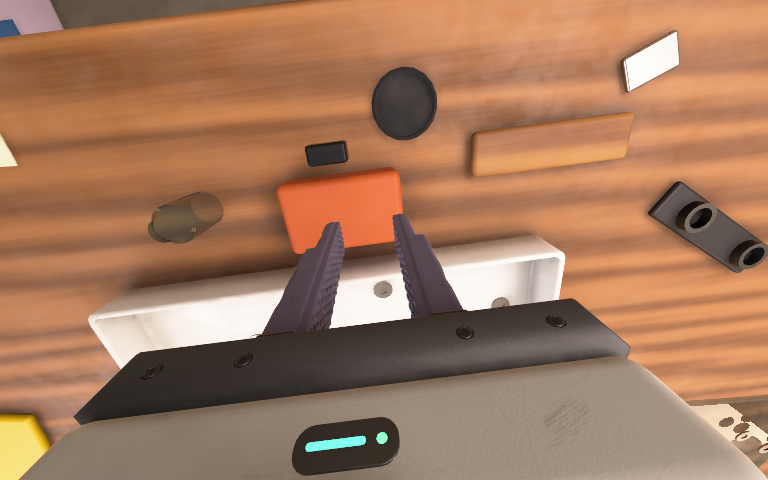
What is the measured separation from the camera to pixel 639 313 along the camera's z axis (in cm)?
42.1

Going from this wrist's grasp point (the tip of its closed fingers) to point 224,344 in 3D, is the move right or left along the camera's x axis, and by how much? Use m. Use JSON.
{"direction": "left", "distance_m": 0.034}

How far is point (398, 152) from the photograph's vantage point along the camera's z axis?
0.30 metres

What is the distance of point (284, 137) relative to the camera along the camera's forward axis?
29.1 cm

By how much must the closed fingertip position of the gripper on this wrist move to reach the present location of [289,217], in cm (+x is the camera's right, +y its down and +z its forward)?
(-8.8, -1.8, 7.7)

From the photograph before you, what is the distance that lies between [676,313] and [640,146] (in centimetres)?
29.7

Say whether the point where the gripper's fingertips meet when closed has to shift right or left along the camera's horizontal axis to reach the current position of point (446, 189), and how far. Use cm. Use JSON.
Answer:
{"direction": "right", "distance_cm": 8.7}

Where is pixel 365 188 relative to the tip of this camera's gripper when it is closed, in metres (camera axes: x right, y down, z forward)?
(-0.007, -0.047, 0.070)

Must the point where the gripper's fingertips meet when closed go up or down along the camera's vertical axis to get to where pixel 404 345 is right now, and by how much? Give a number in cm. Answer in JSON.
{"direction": "down", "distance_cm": 3.3}

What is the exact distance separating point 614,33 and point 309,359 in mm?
403

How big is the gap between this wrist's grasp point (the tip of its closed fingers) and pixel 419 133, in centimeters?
14.9

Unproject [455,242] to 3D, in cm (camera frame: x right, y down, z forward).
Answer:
(9.4, 0.3, 35.3)

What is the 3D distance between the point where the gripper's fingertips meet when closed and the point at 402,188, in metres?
0.13

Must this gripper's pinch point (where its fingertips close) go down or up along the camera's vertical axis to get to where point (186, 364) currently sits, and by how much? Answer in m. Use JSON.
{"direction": "down", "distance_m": 0.039}

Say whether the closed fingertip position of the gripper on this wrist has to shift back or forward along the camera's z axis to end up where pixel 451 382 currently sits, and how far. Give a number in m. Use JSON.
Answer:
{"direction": "back", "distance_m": 0.150}

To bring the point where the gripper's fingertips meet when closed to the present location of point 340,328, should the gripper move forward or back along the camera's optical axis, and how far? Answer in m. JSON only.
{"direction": "back", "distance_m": 0.130}

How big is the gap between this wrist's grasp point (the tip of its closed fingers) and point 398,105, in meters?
0.16

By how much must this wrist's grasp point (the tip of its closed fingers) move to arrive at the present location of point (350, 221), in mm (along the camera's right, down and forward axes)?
(-24, -14, 83)

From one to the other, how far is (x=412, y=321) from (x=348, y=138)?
0.26m

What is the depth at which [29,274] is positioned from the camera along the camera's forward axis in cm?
33.4
